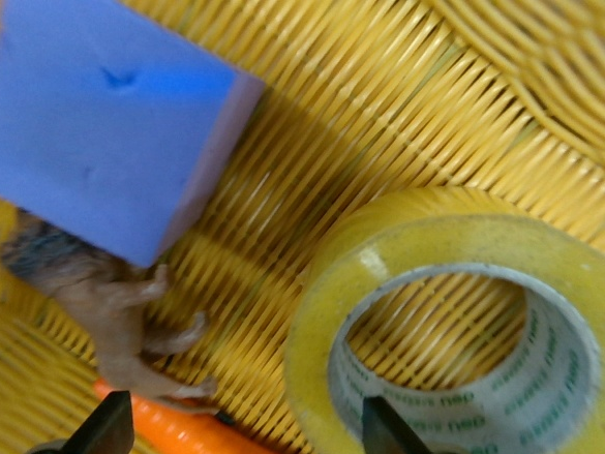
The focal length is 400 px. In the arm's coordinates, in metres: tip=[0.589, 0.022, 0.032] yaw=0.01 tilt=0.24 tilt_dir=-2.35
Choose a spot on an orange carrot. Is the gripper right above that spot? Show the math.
Orange carrot: pixel (212, 450)
Going straight down, the gripper lands at: (262, 362)
Offset right in the image ≈ -0.020 m
Offset up in the image ≈ -0.038 m
Image right, in the arm's axes = (cos(yaw), sin(yaw)) = (cos(0.01), sin(0.01)) = (1.000, 0.010)
Image up, in the arm's axes = (-sin(yaw), cos(yaw)) = (-0.010, 1.000)
Move = offset right × image right + offset up × image up = -0.020 × (1.000, 0.010) + (-0.038) × (-0.010, 1.000) = (-0.020, -0.038) m
Goal = tip + move = (0.589, 0.022) + (-0.020, -0.038) = (0.569, -0.016) m
Length of the move = √((-0.020)² + (-0.038)²) = 0.043 m
Lined up (within 0.02 m)? 0.043 ≥ 0.02, so no
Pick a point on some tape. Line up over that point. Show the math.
Tape: pixel (450, 341)
Going straight down, the gripper lands at: (262, 362)
Offset right in the image ≈ 0.082 m
Offset up in the image ≈ 0.016 m
Image right, in the arm's axes = (cos(yaw), sin(yaw)) = (cos(0.01), sin(0.01)) = (1.000, 0.010)
Image up, in the arm's axes = (-sin(yaw), cos(yaw)) = (-0.010, 1.000)
Move = offset right × image right + offset up × image up = 0.082 × (1.000, 0.010) + 0.016 × (-0.010, 1.000) = (0.082, 0.017) m
Goal = tip + move = (0.589, 0.022) + (0.082, 0.017) = (0.671, 0.039) m
Length of the move = √(0.082² + 0.017²) = 0.084 m
Lined up before the move (within 0.02 m)? 0.084 ≥ 0.02, so no
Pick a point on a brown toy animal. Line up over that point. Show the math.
Brown toy animal: pixel (119, 300)
Going straight down, the gripper lands at: (262, 362)
Offset right in the image ≈ -0.053 m
Offset up in the image ≈ 0.040 m
Image right, in the arm's axes = (cos(yaw), sin(yaw)) = (cos(0.01), sin(0.01)) = (1.000, 0.010)
Image up, in the arm's axes = (-sin(yaw), cos(yaw)) = (-0.010, 1.000)
Move = offset right × image right + offset up × image up = -0.053 × (1.000, 0.010) + 0.040 × (-0.010, 1.000) = (-0.053, 0.039) m
Goal = tip + move = (0.589, 0.022) + (-0.053, 0.039) = (0.536, 0.061) m
Length of the move = √((-0.053)² + 0.039²) = 0.066 m
Lined up before the move (within 0.02 m)? 0.066 ≥ 0.02, so no
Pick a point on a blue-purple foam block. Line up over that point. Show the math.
Blue-purple foam block: pixel (99, 124)
Going straight down, the gripper lands at: (262, 362)
Offset right in the image ≈ -0.028 m
Offset up in the image ≈ 0.105 m
Image right, in the arm's axes = (cos(yaw), sin(yaw)) = (cos(0.01), sin(0.01)) = (1.000, 0.010)
Image up, in the arm's axes = (-sin(yaw), cos(yaw)) = (-0.010, 1.000)
Move = offset right × image right + offset up × image up = -0.028 × (1.000, 0.010) + 0.105 × (-0.010, 1.000) = (-0.029, 0.105) m
Goal = tip + move = (0.589, 0.022) + (-0.029, 0.105) = (0.560, 0.127) m
Length of the move = √((-0.029)² + 0.105²) = 0.109 m
Lined up before the move (within 0.02 m)? 0.109 ≥ 0.02, so no
